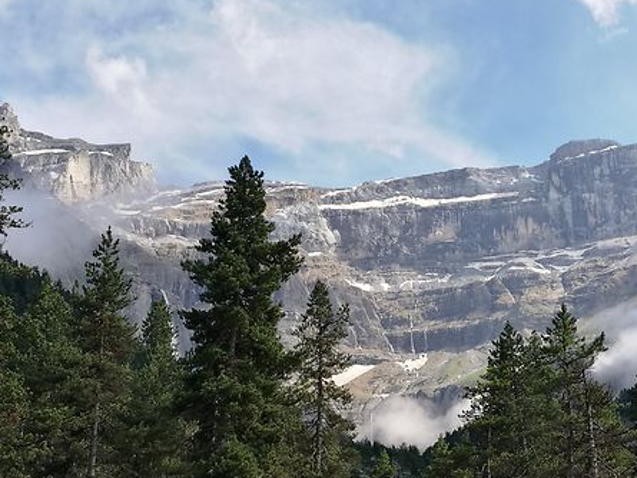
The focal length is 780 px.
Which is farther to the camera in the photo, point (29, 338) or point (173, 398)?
point (29, 338)

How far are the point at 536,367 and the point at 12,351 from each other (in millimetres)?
33114

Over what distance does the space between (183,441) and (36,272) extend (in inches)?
491

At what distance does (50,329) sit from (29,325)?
48.7 ft

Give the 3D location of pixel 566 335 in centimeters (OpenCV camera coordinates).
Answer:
(1270, 501, 3916)

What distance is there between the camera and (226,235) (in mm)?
35911

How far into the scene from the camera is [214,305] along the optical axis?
35.7 m

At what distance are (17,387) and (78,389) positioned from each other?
9164 mm

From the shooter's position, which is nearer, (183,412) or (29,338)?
(183,412)

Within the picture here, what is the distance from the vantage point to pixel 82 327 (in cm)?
3980

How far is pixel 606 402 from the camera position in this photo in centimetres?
3721

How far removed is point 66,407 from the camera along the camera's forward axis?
37.1 meters

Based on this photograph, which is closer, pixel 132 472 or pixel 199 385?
pixel 199 385

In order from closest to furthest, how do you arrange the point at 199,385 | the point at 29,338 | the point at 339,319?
the point at 199,385, the point at 29,338, the point at 339,319

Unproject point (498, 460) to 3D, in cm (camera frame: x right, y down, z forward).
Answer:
(1084, 1333, 4530)

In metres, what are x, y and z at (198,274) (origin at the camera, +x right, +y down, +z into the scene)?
(-5.27, 1.66, 34.90)

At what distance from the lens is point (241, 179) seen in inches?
1483

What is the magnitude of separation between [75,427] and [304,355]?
1162 centimetres

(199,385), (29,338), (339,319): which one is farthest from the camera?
(339,319)

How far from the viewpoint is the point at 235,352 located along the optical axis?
34.4 m

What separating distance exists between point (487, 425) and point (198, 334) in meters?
20.7

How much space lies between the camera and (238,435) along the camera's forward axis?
3267 centimetres

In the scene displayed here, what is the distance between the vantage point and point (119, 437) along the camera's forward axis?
41.9 metres
